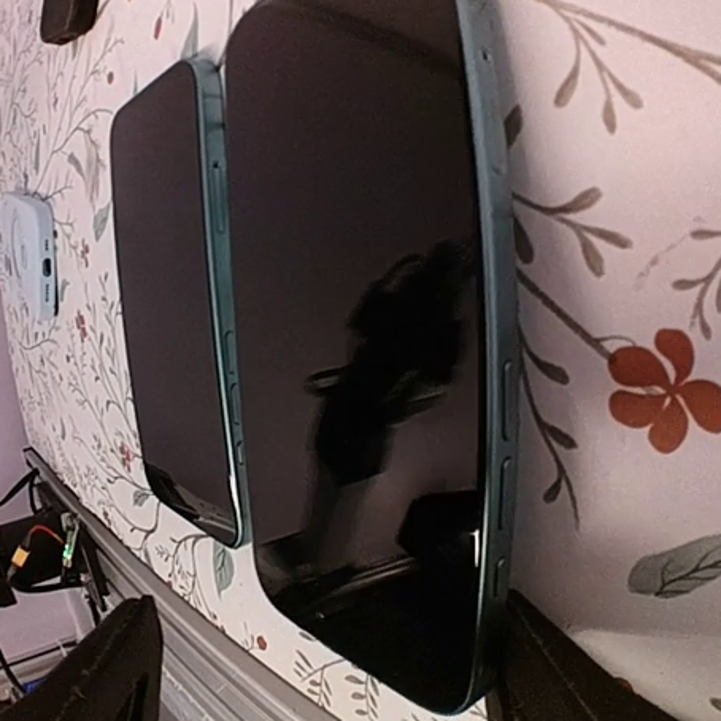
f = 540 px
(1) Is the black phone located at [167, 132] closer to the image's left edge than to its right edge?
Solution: Yes
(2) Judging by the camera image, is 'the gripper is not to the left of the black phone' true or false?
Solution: True
